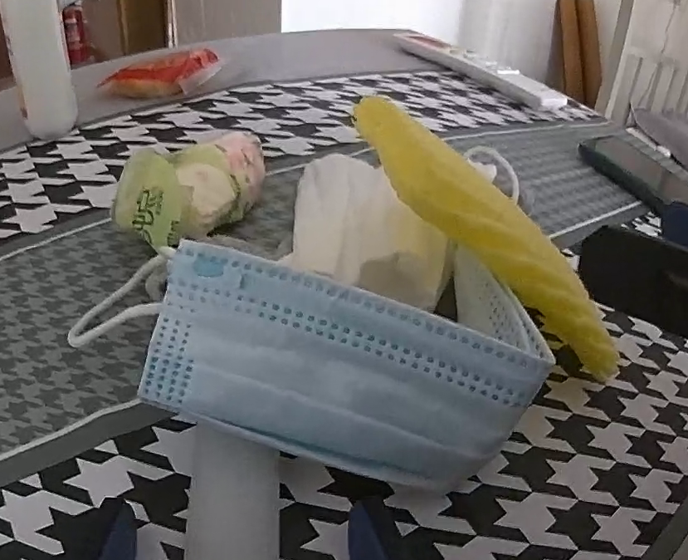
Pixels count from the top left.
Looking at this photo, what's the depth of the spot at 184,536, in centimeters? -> 10.9 centimeters
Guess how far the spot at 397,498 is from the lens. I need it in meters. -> 0.127 meters
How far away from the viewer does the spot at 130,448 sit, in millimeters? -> 126 millimeters
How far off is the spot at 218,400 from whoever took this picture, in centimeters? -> 11.1 centimeters
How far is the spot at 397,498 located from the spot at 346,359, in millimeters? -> 44 millimeters
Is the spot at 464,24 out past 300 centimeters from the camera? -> no
